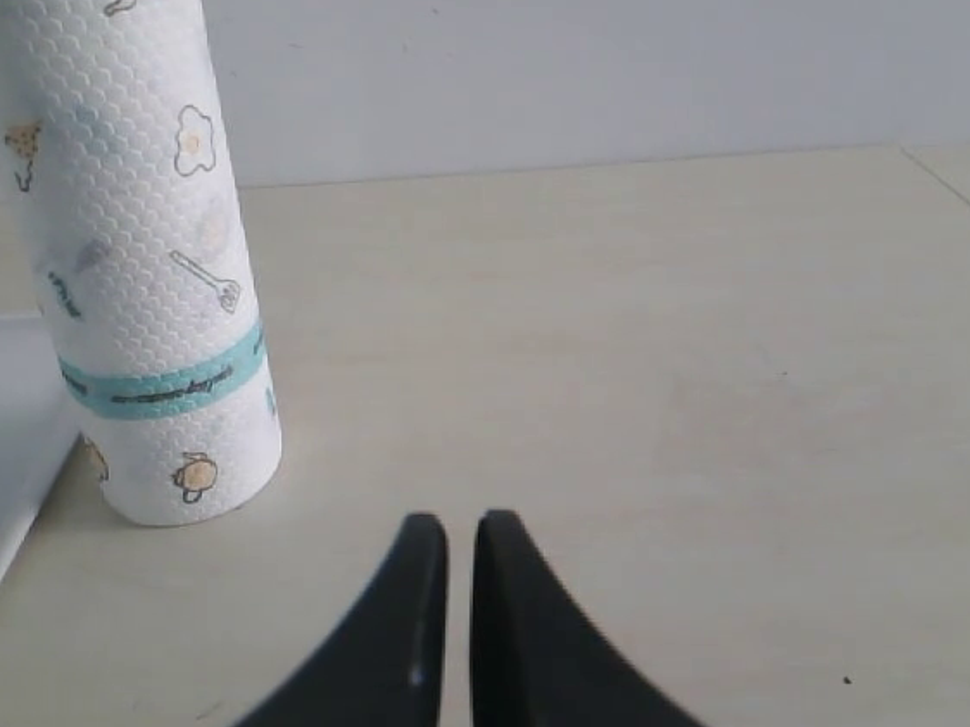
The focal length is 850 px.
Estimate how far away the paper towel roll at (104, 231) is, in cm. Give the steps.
Physical size ≈ 7.7 cm
Opposite edges: (30, 256), (236, 187)
Apparent size = √((236 − 30)² + (256 − 187)²) = 217 px
Distance from the camera = focal length × physical size / apparent size = 850 × 7.7 / 217 = 30.2 cm
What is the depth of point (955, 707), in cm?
28.4
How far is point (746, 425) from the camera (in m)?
0.408
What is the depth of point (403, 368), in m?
0.462
